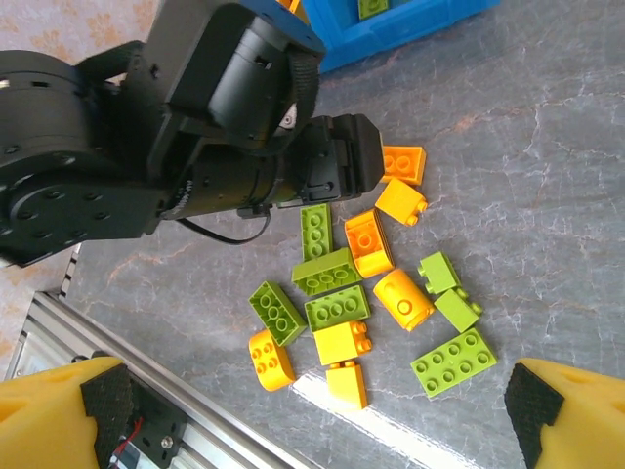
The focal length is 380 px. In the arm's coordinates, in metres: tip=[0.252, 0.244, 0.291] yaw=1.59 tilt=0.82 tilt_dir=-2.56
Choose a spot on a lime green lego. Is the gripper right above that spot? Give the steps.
Lime green lego: pixel (465, 356)
Spot straight below the gripper: (470, 332)
Gap right in the image ≈ -0.005 m
Gap up in the image ≈ -0.019 m
Image right, in the arm's axes = (cos(yaw), sin(yaw)) = (cos(1.59), sin(1.59)) = (-0.019, 1.000)
Image up, in the arm's axes = (-sin(yaw), cos(yaw)) = (-1.000, -0.019)
Move = gap right × image right + gap up × image up = -0.005 × (-0.019, 1.000) + (-0.019) × (-1.000, -0.019) = (0.019, -0.005) m
Goal = tip + move = (0.252, 0.244) + (0.019, -0.005) = (0.271, 0.239) m
Length of the move = √(0.019² + (-0.005)²) = 0.01965 m
Lined up (within 0.02 m)? 0.01965 < 0.02, so yes
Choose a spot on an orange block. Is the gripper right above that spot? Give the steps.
Orange block: pixel (270, 359)
Spot straight below the gripper: (470, 332)
Gap right in the image ≈ -0.198 m
Gap up in the image ≈ -0.031 m
Image right, in the arm's axes = (cos(yaw), sin(yaw)) = (cos(1.59), sin(1.59)) = (-0.019, 1.000)
Image up, in the arm's axes = (-sin(yaw), cos(yaw)) = (-1.000, -0.019)
Move = gap right × image right + gap up × image up = -0.198 × (-0.019, 1.000) + (-0.031) × (-1.000, -0.019) = (0.035, -0.197) m
Goal = tip + move = (0.252, 0.244) + (0.035, -0.197) = (0.287, 0.047) m
Length of the move = √(0.035² + (-0.197)²) = 0.200 m
Lined up (within 0.02 m)? 0.200 ≥ 0.02, so no
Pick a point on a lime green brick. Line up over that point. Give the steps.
Lime green brick: pixel (346, 305)
Spot straight below the gripper: (470, 332)
Gap right in the image ≈ -0.116 m
Gap up in the image ≈ 0.023 m
Image right, in the arm's axes = (cos(yaw), sin(yaw)) = (cos(1.59), sin(1.59)) = (-0.019, 1.000)
Image up, in the arm's axes = (-sin(yaw), cos(yaw)) = (-1.000, -0.019)
Move = gap right × image right + gap up × image up = -0.116 × (-0.019, 1.000) + 0.023 × (-1.000, -0.019) = (-0.021, -0.116) m
Goal = tip + move = (0.252, 0.244) + (-0.021, -0.116) = (0.231, 0.128) m
Length of the move = √((-0.021)² + (-0.116)²) = 0.118 m
Lined up before the move (within 0.02 m)? 0.118 ≥ 0.02, so no
